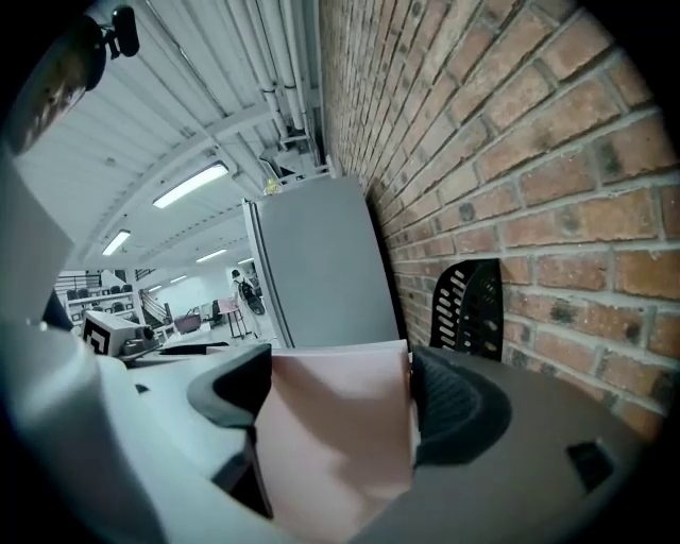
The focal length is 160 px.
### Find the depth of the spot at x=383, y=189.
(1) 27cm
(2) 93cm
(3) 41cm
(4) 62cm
4

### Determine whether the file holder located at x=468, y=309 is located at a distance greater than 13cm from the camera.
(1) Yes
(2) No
1

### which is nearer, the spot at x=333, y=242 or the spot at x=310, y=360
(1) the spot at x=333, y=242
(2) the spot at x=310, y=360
2

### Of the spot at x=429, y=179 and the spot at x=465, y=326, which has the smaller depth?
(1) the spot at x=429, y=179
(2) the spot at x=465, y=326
2

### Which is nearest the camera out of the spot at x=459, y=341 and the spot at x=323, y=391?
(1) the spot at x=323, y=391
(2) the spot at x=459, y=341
1

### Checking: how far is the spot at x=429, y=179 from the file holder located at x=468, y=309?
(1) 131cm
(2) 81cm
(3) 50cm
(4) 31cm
4

